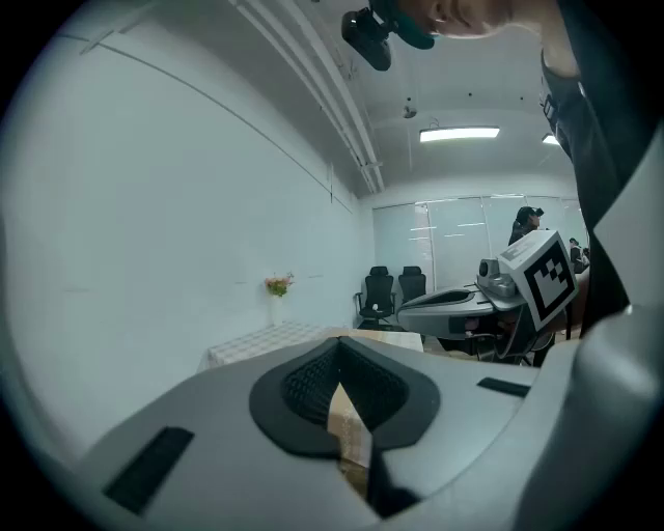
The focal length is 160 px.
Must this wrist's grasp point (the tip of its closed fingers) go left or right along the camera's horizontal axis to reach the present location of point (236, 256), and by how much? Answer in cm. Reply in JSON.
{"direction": "left", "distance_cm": 53.4}

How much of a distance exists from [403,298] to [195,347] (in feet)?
8.550

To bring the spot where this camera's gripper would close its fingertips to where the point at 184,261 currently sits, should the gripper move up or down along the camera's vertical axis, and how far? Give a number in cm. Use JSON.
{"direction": "up", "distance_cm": 5.8}

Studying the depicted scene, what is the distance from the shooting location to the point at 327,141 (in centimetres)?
180.0

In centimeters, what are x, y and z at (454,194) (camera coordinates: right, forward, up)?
(212.7, 211.3, 116.3)

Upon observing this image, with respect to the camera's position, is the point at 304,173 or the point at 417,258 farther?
the point at 417,258

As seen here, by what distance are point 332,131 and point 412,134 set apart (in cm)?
126.8

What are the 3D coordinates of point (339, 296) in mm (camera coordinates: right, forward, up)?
(133, 1976, -427)

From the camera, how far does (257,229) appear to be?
94.0 centimetres

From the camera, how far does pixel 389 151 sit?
7.950 feet

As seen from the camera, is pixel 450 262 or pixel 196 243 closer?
pixel 196 243

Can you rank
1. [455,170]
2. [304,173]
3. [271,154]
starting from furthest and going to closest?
[455,170]
[304,173]
[271,154]

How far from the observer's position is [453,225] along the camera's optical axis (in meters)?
2.177

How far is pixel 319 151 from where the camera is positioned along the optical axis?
5.301 feet

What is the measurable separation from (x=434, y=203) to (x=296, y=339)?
2889mm

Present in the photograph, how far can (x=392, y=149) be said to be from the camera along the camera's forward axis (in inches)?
93.07

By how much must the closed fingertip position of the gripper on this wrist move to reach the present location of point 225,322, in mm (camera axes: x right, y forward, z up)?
(-565, 615, -266)

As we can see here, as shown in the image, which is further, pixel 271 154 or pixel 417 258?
pixel 417 258

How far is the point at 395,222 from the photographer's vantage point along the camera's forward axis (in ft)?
8.635

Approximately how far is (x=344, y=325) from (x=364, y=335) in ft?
4.680

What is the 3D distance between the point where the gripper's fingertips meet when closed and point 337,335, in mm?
769

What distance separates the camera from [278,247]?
3.612 ft

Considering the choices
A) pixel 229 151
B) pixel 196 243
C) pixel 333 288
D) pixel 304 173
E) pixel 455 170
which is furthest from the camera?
pixel 455 170

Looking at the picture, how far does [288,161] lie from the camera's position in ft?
3.870

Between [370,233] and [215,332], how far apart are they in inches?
104.94

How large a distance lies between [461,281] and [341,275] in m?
2.013

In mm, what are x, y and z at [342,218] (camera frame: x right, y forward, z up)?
(189, 2136, 625)
